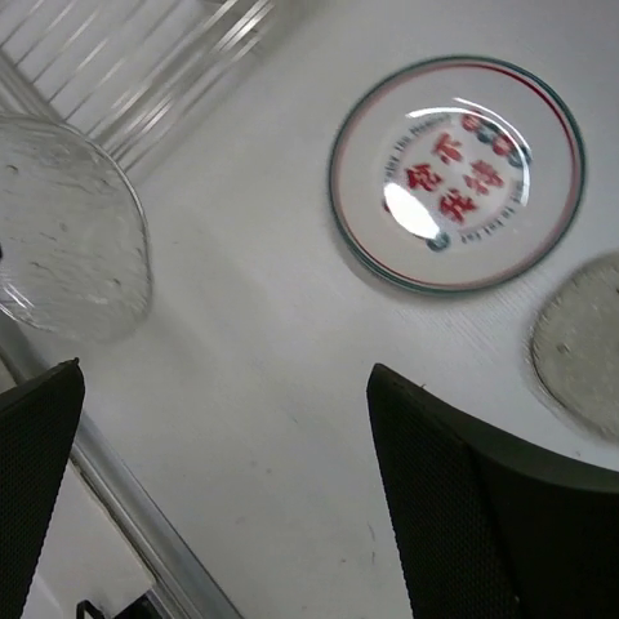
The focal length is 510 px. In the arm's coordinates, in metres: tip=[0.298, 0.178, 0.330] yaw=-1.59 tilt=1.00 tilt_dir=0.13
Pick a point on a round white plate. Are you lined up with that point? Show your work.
Round white plate: at (458, 161)
Going straight down, the gripper lands at: (315, 369)
Gap right in the image ≈ 0.125 m
Gap up in the image ≈ 0.177 m
Image right, in the arm's axes = (cos(yaw), sin(yaw)) = (cos(-1.59), sin(-1.59)) = (-0.019, -1.000)
Image up, in the arm's axes = (-sin(yaw), cos(yaw)) = (1.000, -0.019)
Move = gap right * image right + gap up * image up = 0.125 * (-0.019, -1.000) + 0.177 * (1.000, -0.019) = (0.175, -0.128) m
New position = tip + move = (0.298, 0.178) + (0.175, -0.128) = (0.473, 0.050) m
Length of the move = sqrt(0.175^2 + (-0.128)^2) = 0.217 m
Lined up (within 0.02 m)? 0.217 >= 0.02, so no
